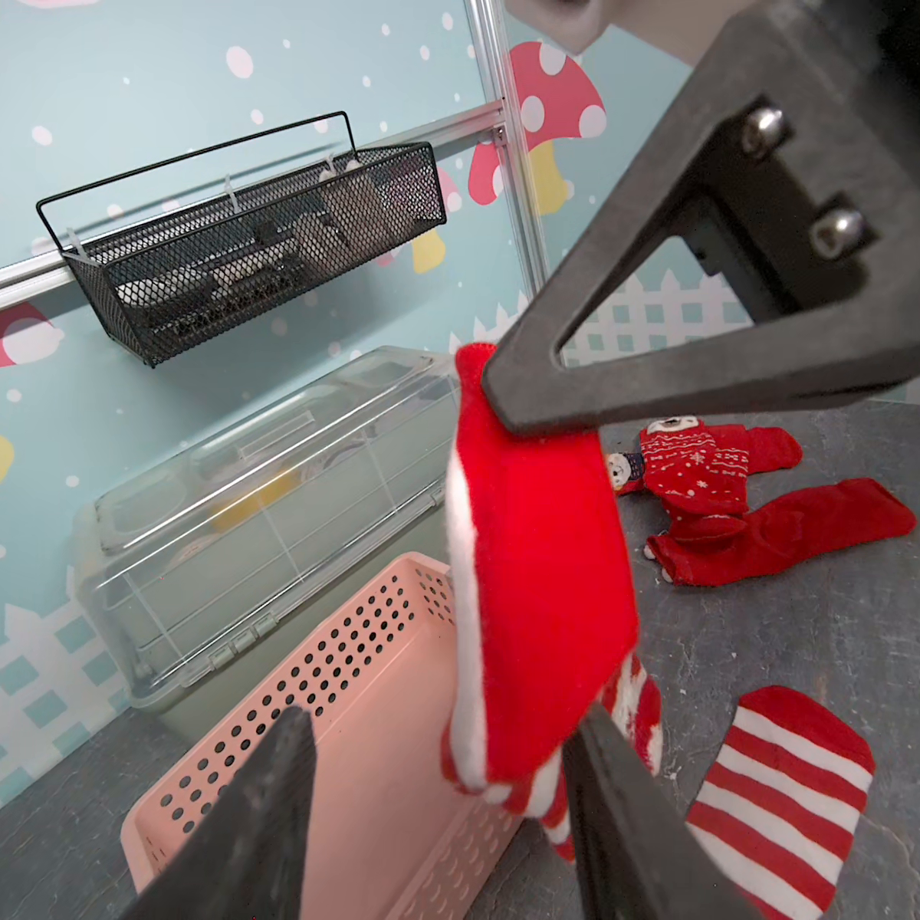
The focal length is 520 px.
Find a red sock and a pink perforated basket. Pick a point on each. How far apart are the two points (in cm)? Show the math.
Red sock: pixel (813, 522), depth ≈ 48.4 cm
Pink perforated basket: pixel (405, 845), depth ≈ 36.5 cm
Difference across the image ≈ 42.6 cm
Depth difference = 48.4 - 36.5 = 11.9 cm
Straight-line distance = √(difference across the image² + depth difference²) = √(42.6² + 11.9²) = 44.2 cm
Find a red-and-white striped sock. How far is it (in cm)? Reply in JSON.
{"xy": [783, 793], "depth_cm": 32.2}
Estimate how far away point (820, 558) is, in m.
0.46
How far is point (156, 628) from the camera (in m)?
0.41
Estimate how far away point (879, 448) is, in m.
0.55
